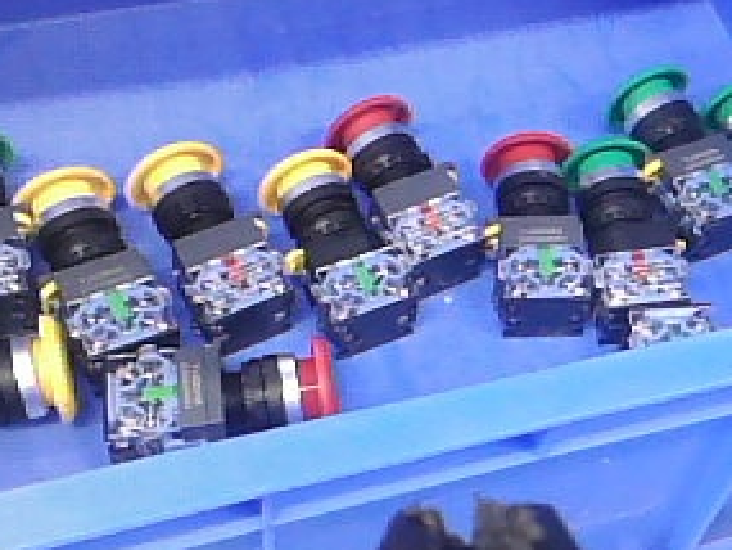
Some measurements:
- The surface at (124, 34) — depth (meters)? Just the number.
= 0.557
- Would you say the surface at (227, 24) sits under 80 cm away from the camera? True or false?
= true
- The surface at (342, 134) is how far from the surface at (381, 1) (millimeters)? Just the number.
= 101
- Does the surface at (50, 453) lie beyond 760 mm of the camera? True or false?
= false
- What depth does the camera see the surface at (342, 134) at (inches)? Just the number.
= 19.9
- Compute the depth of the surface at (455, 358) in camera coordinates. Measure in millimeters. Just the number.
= 478
